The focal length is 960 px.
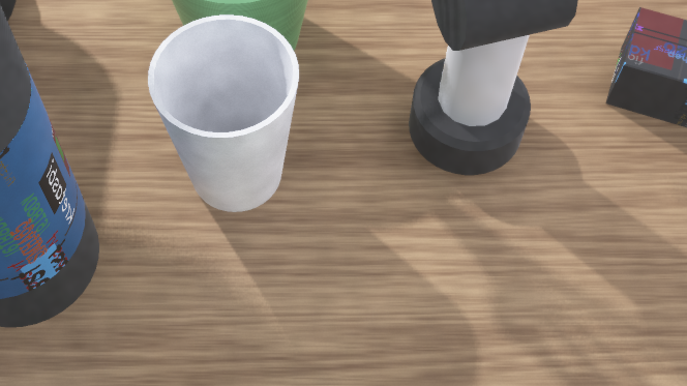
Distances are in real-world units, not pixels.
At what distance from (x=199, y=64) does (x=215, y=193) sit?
72 mm

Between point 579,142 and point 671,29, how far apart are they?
86 millimetres

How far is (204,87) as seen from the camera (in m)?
0.54

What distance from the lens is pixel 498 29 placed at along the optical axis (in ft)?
1.52

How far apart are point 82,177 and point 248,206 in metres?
0.10

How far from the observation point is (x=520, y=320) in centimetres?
53.2

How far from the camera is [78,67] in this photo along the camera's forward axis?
60.6 centimetres

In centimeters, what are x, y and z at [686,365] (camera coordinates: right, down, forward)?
(18.3, 9.3, 52.2)

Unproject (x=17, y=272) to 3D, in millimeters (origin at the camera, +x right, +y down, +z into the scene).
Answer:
(-162, 40, 467)

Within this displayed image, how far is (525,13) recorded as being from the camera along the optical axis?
0.46 meters

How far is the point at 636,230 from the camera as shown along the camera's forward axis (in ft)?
1.84

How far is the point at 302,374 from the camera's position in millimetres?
513

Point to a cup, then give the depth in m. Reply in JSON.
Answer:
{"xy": [227, 96], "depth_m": 0.552}

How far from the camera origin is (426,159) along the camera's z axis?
1.888 ft
